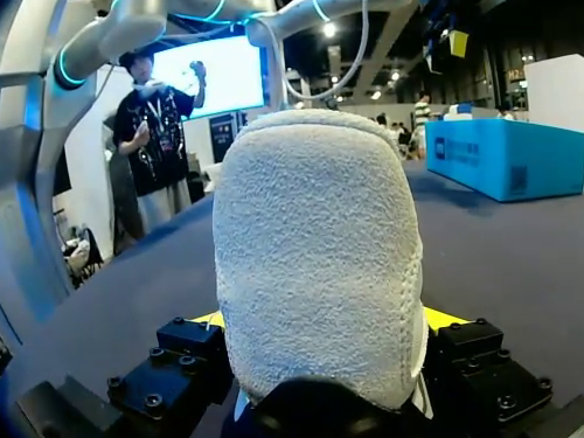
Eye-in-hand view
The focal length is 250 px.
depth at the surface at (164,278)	24.9 centimeters
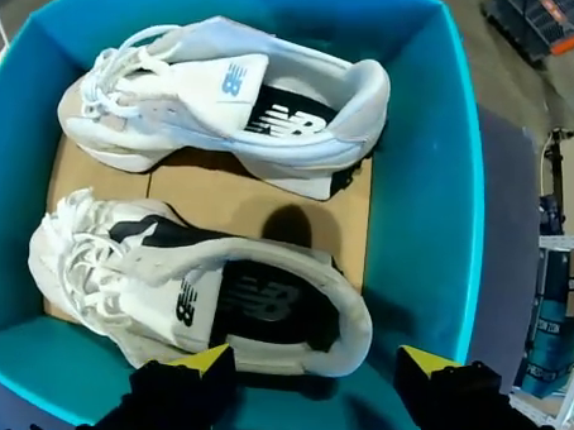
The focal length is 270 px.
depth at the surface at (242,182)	23.4 centimeters
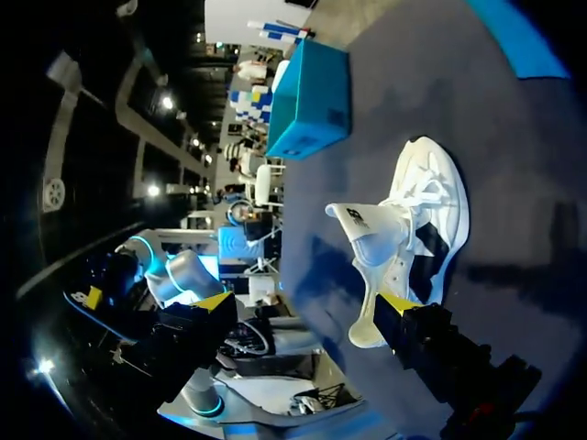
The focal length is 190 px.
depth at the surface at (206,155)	610.5 centimeters
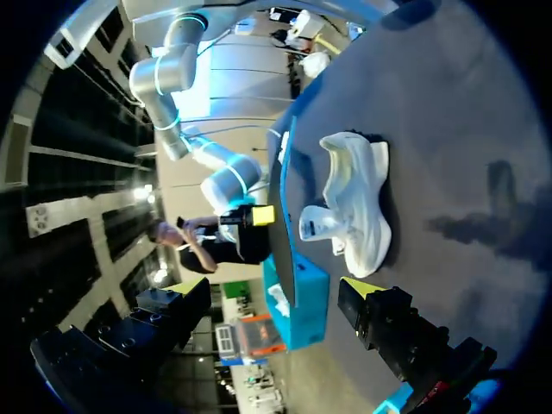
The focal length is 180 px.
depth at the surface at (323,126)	48.6 centimeters
